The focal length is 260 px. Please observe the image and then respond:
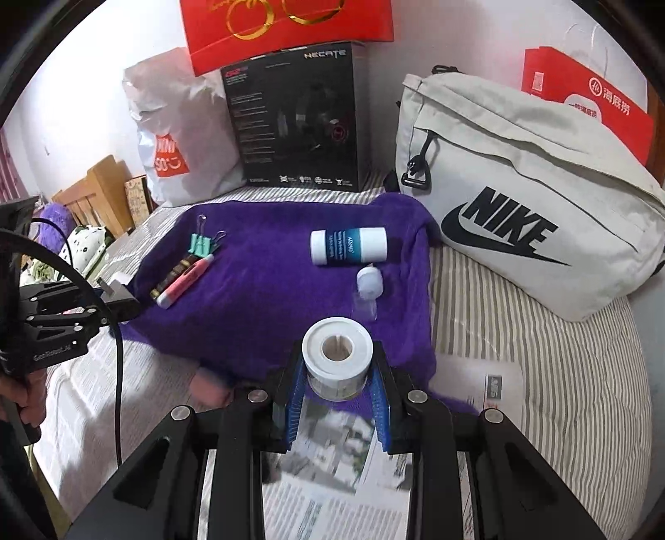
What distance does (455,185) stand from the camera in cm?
22.5

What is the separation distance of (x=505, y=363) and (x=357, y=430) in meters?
0.134

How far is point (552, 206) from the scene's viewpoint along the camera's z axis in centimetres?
16.2

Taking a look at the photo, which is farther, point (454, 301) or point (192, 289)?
point (192, 289)

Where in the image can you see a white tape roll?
(337, 355)

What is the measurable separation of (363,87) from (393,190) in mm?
170

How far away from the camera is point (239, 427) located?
62mm

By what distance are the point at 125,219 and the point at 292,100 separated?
0.816 m

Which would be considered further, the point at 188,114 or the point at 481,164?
the point at 188,114

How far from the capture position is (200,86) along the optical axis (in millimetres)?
279

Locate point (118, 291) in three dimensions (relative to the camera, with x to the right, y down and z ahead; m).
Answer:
(-0.185, 0.007, 0.157)

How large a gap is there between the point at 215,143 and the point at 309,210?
0.750ft

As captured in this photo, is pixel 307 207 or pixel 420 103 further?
pixel 307 207

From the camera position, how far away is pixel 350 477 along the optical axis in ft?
0.460

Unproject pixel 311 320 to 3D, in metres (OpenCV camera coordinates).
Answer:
(-0.024, 0.034, 0.227)

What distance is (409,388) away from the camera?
84 mm

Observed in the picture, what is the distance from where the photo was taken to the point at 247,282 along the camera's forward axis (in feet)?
0.869

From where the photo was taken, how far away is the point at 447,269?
0.262 meters
